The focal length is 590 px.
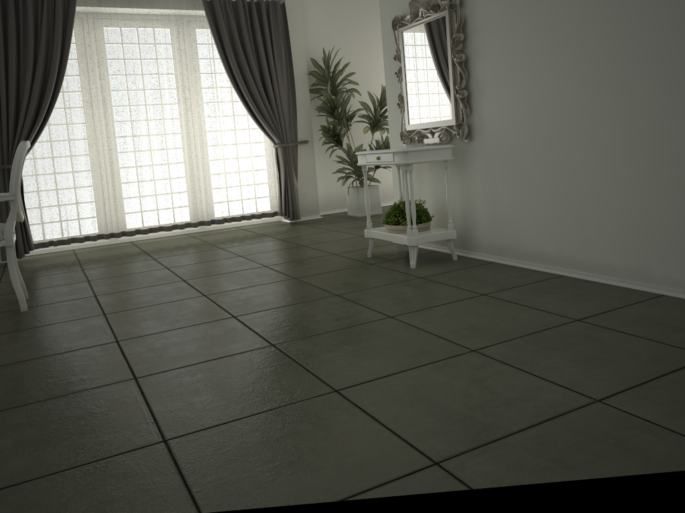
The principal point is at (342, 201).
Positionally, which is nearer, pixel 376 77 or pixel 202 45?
pixel 202 45

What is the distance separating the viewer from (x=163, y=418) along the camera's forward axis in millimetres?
1958

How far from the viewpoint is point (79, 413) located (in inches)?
80.8

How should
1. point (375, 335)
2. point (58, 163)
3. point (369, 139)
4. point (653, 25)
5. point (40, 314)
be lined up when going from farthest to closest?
point (369, 139), point (58, 163), point (40, 314), point (653, 25), point (375, 335)

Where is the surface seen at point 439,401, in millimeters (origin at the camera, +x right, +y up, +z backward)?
(313, -651, -1915)

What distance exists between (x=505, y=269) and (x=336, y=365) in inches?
69.3

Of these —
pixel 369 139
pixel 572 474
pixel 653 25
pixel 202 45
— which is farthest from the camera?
pixel 369 139

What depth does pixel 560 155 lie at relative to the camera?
3.39m

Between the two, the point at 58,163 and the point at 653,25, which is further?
the point at 58,163

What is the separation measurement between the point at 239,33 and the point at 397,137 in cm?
276

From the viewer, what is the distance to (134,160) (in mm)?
6286

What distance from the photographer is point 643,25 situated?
2848 mm

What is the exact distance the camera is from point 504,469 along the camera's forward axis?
4.90ft

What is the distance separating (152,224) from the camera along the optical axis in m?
6.40

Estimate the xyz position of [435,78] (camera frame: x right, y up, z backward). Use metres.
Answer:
(0.67, 0.88, -4.23)

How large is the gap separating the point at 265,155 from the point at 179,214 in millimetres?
1209

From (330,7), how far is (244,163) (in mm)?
2444

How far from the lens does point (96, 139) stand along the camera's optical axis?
612 centimetres

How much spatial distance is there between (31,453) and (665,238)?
2798mm

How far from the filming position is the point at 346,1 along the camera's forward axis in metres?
7.76

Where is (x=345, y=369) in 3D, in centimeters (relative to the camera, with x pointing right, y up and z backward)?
(1, -65, -226)

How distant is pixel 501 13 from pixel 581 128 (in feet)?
3.10

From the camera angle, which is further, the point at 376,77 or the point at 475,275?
the point at 376,77
